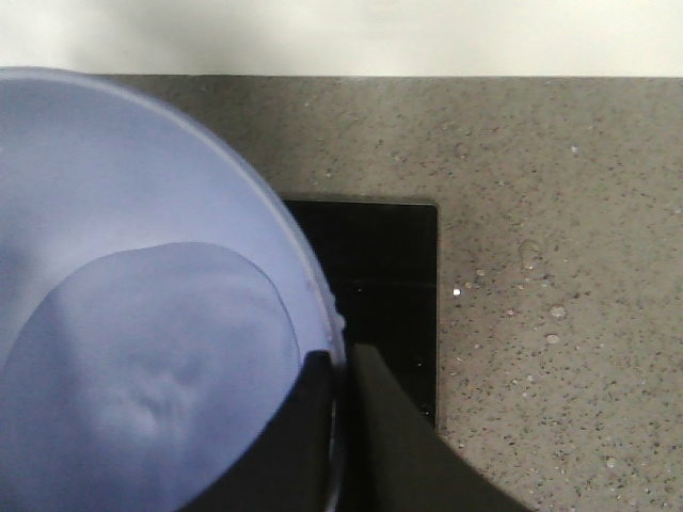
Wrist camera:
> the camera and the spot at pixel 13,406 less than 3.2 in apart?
no
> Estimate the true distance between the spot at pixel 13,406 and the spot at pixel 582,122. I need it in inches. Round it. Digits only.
15
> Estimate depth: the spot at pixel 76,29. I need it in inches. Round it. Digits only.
15
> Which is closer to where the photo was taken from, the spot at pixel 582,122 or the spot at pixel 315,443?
spot at pixel 315,443
